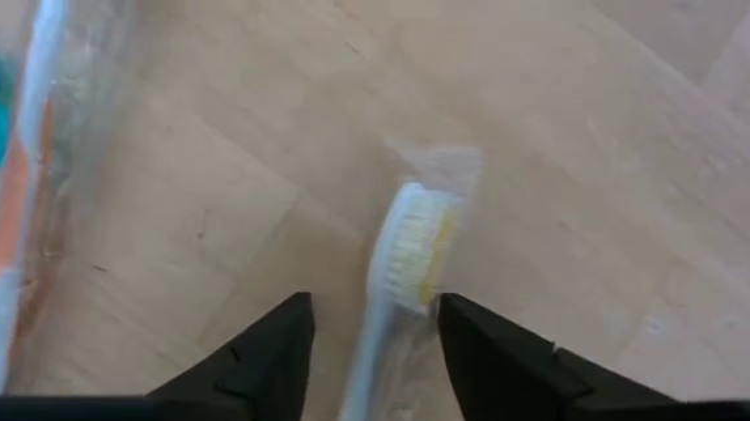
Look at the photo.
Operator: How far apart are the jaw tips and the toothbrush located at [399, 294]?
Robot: 1.5 centimeters
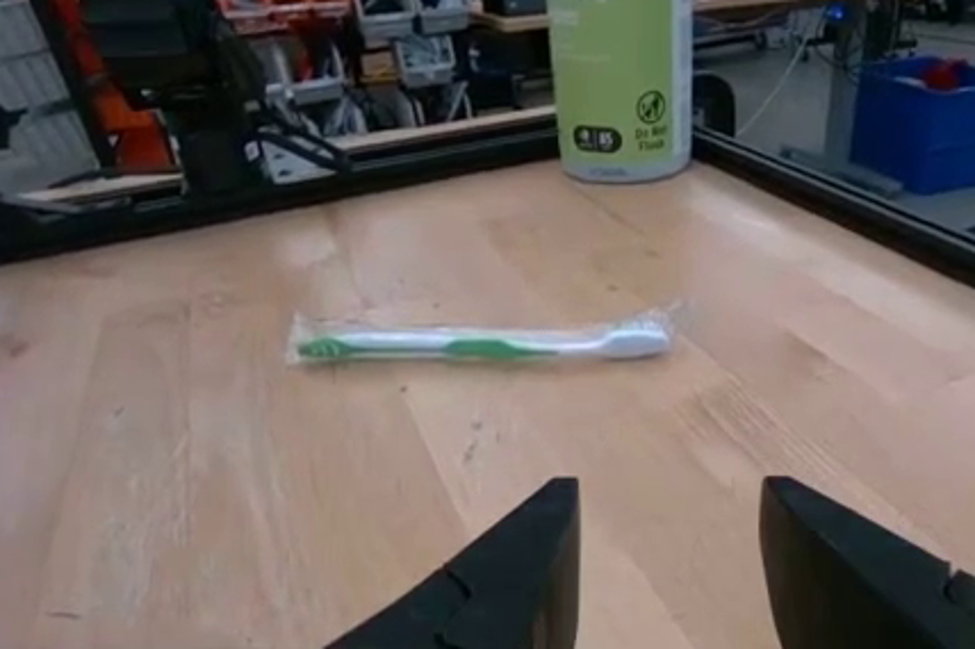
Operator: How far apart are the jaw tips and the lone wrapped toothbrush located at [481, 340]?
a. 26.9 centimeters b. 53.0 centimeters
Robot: a.
